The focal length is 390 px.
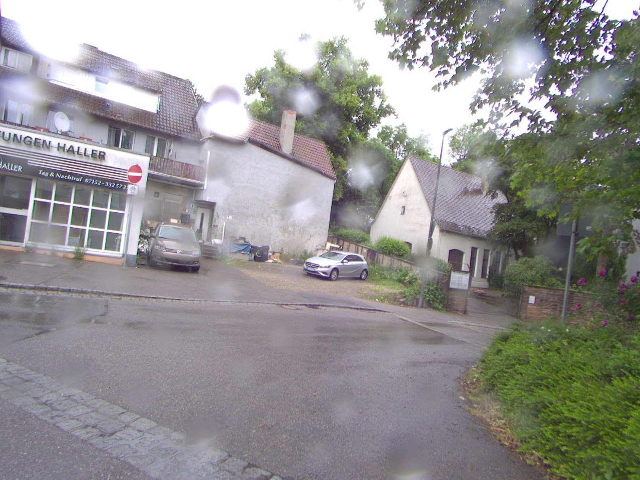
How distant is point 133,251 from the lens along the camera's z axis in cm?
1398

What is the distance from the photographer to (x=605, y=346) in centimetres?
432

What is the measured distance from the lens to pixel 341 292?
17344 millimetres

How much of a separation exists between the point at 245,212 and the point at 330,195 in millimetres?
6413

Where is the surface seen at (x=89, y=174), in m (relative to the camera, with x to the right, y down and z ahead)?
(-7.78, -2.13, 13.52)

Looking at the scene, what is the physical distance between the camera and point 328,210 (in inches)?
1132

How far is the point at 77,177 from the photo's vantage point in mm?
12802

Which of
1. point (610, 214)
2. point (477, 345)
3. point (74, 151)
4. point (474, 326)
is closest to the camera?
point (610, 214)

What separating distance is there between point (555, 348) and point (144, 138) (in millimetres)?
24257

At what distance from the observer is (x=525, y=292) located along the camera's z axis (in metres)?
20.4

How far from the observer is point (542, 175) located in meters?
6.90

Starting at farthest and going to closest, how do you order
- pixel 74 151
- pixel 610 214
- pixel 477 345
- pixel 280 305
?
1. pixel 74 151
2. pixel 280 305
3. pixel 477 345
4. pixel 610 214

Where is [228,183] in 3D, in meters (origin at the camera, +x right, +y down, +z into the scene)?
(-5.81, -3.46, 25.35)

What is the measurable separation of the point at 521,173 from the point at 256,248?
20.0m

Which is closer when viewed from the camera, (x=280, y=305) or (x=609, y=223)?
(x=609, y=223)

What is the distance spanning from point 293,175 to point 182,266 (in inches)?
553

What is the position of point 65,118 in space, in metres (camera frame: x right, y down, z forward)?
(-13.14, -6.01, 20.78)

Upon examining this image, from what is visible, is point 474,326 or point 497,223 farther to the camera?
point 497,223

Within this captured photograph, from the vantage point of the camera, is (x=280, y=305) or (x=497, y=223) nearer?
(x=280, y=305)

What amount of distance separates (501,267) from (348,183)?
946 inches

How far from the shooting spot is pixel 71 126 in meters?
22.1

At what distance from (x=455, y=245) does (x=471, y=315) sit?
485 inches

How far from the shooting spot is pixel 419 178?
108ft
